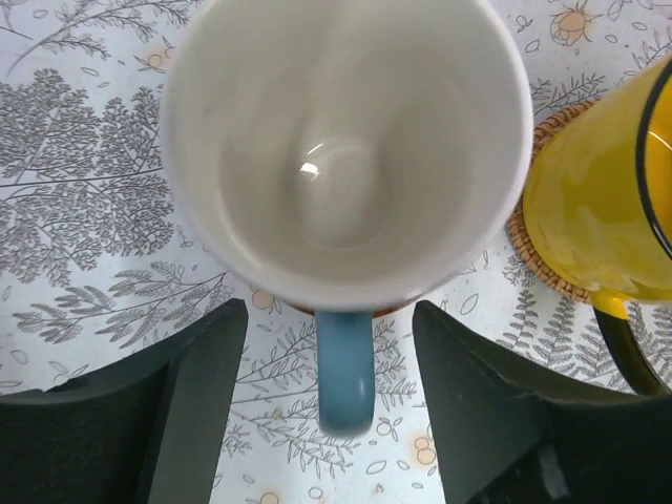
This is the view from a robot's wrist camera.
Quick one: depth of the yellow cup at pixel [599, 198] (m)?
0.127m.

Not the pixel distance, the real one: how far is the tan woven coaster at pixel [541, 268] from the yellow cup at pixel [599, 198] (m)?
0.070m.

How far would I have to move to get from the surface at [574, 385] to the light blue cup at pixel [345, 147] in a straight line (m)?
0.109m.

Guess how far the tan woven coaster at pixel [541, 268] is from the lens. (in m)
0.192m.

Which is farther away in this picture, the surface at [381, 161] or the surface at [298, 19]?
The surface at [381, 161].

Which of the surface at [504, 196] and the light blue cup at pixel [345, 147] is the camera farther from?
The light blue cup at pixel [345, 147].

